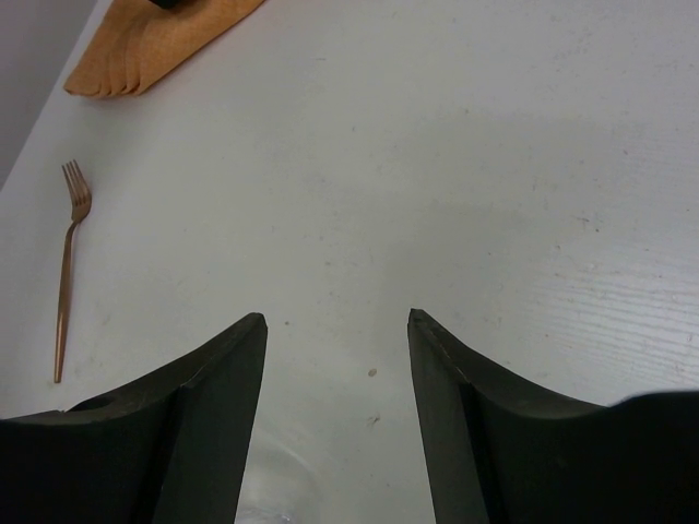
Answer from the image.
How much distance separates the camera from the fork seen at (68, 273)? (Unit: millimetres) 401 mm
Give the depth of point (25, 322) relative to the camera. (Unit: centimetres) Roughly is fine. 41 cm
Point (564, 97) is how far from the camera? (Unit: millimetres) 246 mm
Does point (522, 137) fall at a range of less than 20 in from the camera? yep
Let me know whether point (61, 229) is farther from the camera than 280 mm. yep
